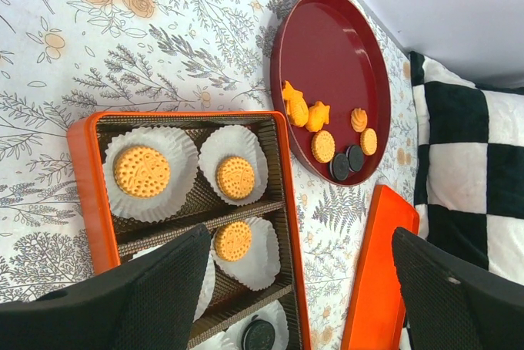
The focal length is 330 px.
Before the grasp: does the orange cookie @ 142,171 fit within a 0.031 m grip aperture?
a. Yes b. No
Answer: b.
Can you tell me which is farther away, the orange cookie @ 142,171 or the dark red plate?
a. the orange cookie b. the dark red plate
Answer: b.
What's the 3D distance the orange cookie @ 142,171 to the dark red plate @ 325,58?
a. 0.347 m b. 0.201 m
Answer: a.
